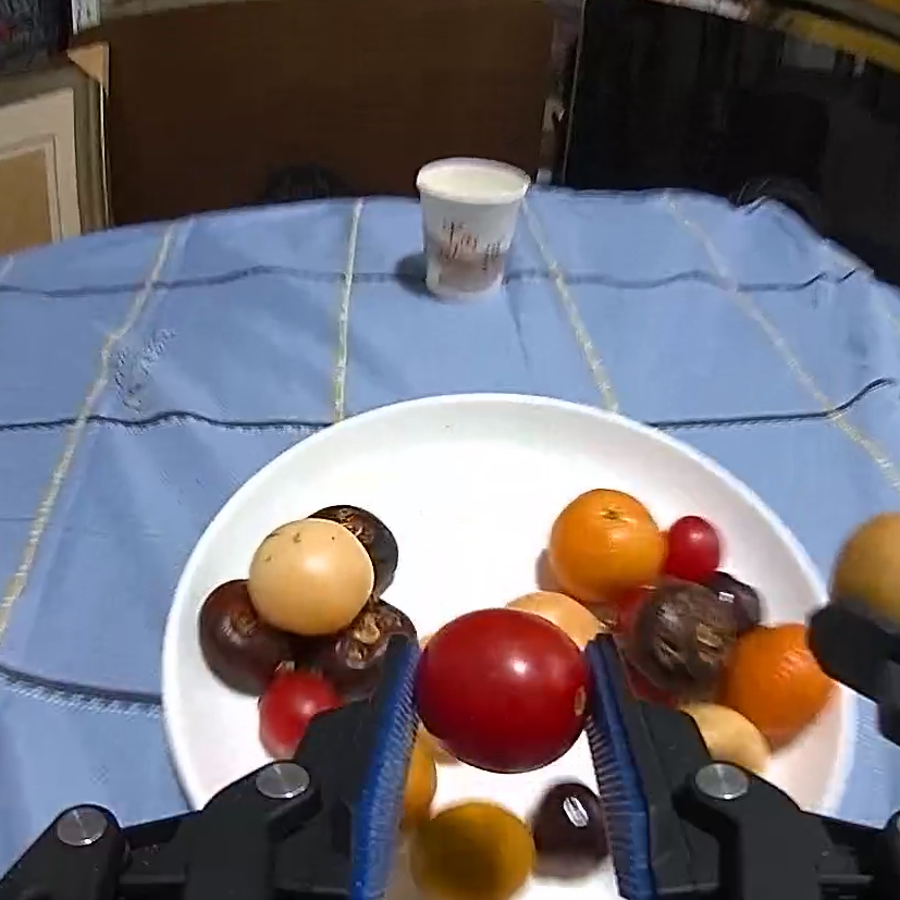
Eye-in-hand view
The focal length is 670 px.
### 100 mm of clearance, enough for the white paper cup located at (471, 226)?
Yes.

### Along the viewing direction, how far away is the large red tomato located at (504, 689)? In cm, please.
10.3 cm.

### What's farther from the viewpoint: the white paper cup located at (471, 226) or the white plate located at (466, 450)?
The white paper cup.

